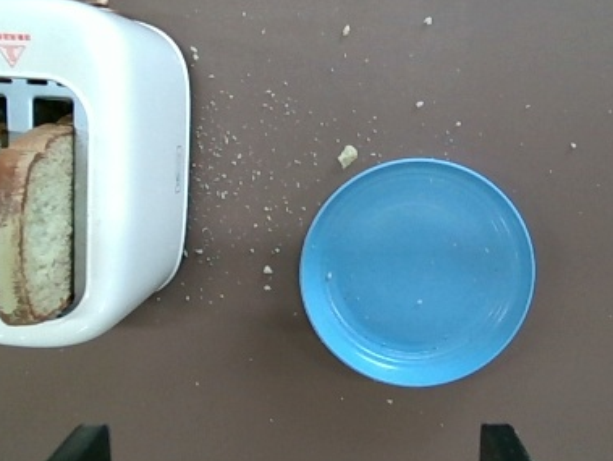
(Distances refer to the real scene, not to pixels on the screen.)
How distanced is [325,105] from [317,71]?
2.9 cm

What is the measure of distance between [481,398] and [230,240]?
0.266 m

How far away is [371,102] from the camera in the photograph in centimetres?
52.3

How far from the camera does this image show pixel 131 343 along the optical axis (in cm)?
57.5

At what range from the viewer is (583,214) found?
1.736 feet

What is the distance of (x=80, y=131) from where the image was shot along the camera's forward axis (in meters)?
0.383

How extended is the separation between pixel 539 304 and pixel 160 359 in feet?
1.119

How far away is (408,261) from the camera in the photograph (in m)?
0.541

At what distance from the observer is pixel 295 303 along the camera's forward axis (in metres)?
0.559

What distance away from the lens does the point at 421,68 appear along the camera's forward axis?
0.515 meters

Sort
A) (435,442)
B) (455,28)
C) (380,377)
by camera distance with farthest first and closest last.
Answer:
(435,442) > (380,377) > (455,28)

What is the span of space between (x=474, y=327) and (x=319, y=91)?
0.244 meters

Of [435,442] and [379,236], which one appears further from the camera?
[435,442]

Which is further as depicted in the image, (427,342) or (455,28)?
(427,342)

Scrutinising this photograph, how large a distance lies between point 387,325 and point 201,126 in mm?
236

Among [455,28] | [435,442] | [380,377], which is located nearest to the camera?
[455,28]

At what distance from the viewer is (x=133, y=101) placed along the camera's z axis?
1.284ft

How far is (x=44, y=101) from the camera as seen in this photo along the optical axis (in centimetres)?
38.6

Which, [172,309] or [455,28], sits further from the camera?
[172,309]

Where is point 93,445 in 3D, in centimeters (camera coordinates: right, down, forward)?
(-4.7, 4.8, 14.4)

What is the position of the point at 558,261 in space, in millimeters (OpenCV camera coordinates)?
(220, 27, 538)

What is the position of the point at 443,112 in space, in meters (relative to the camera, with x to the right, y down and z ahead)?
(0.116, -0.100, 0.521)

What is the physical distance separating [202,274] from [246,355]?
3.27 inches
